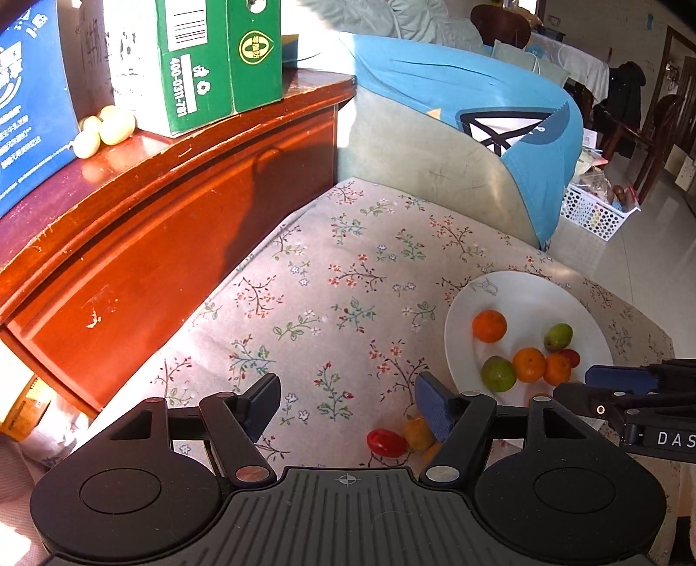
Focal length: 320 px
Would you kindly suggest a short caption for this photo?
Gripper reaching toward fruit on a table
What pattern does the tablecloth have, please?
Floral sprigs with leaves
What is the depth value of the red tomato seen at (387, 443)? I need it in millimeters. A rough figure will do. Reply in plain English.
Around 220 millimeters.
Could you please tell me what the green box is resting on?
A reddish-brown wooden cabinet
